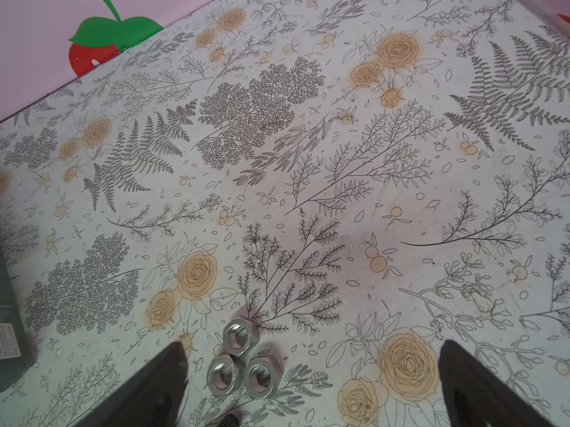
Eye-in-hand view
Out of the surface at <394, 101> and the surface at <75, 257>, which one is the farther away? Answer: surface at <75, 257>
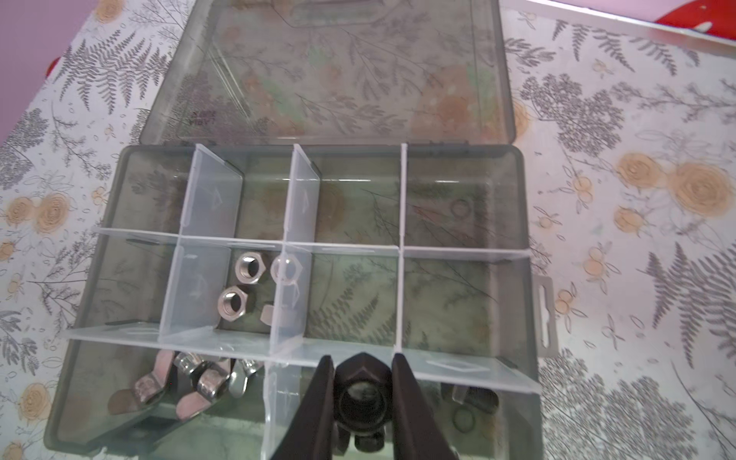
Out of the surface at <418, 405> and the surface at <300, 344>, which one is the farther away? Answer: surface at <300, 344>
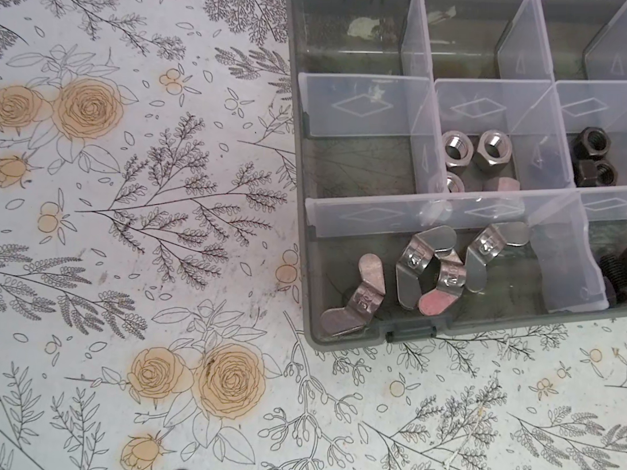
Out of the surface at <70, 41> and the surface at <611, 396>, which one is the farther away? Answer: surface at <70, 41>
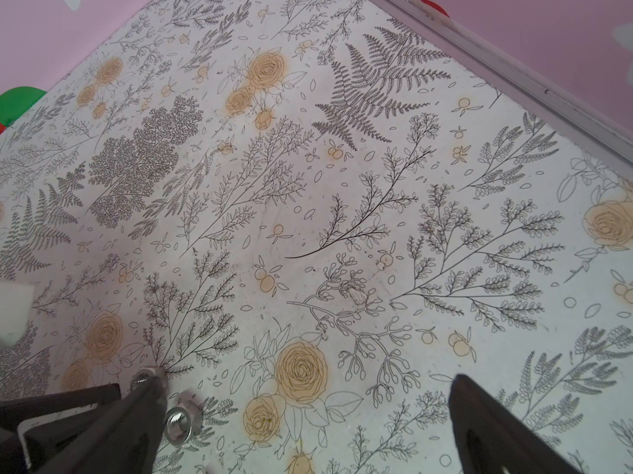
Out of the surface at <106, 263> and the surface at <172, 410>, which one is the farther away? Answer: surface at <106, 263>
